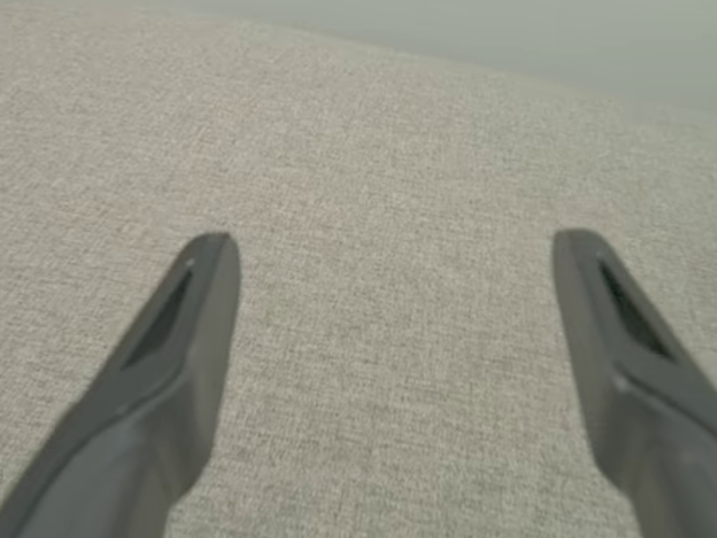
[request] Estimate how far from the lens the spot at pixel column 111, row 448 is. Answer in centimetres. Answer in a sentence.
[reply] The distance between the lens and the spot at pixel column 111, row 448 is 7.5 centimetres.
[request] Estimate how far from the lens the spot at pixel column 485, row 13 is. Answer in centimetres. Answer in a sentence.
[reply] The distance between the lens and the spot at pixel column 485, row 13 is 71.4 centimetres.
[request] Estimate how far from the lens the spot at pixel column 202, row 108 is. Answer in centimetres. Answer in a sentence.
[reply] The distance between the lens and the spot at pixel column 202, row 108 is 35.3 centimetres.
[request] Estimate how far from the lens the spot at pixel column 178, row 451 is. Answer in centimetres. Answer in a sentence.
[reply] The distance between the lens and the spot at pixel column 178, row 451 is 8.3 centimetres.
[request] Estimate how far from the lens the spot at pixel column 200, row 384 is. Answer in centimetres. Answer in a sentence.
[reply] The distance between the lens and the spot at pixel column 200, row 384 is 8.7 centimetres.
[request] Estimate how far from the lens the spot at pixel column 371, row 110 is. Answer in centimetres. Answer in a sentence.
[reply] The distance between the lens and the spot at pixel column 371, row 110 is 37.4 centimetres.
